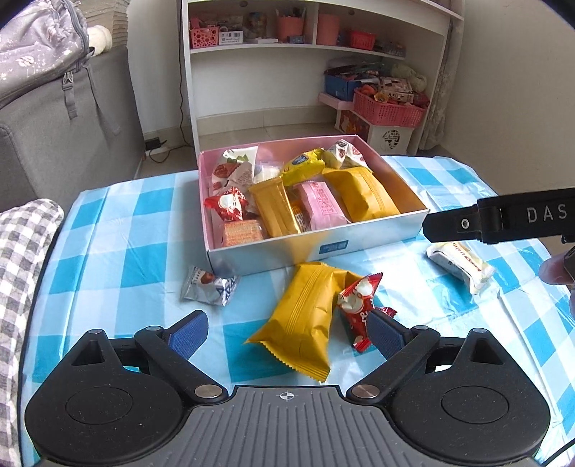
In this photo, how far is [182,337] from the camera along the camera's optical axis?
4.19 inches

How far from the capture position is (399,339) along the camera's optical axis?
9.8 centimetres

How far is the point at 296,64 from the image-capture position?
3.410 feet

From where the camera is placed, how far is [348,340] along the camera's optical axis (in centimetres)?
22.9

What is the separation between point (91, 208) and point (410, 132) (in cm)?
121.8

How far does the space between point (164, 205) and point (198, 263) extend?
117mm

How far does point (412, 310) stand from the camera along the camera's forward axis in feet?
0.801

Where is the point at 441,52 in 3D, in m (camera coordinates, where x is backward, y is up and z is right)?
(-0.737, 0.798, 0.625)

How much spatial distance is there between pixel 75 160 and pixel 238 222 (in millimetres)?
425

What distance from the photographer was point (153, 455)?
3.7cm

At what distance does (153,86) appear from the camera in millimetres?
864

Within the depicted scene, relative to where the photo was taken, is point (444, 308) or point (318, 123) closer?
point (444, 308)

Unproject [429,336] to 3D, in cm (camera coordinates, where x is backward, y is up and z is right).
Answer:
(-8.3, -3.1, 5.1)

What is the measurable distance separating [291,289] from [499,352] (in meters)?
0.172

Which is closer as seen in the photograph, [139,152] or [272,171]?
[272,171]

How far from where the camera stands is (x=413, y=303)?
0.822 feet

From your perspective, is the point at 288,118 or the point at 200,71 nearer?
the point at 200,71
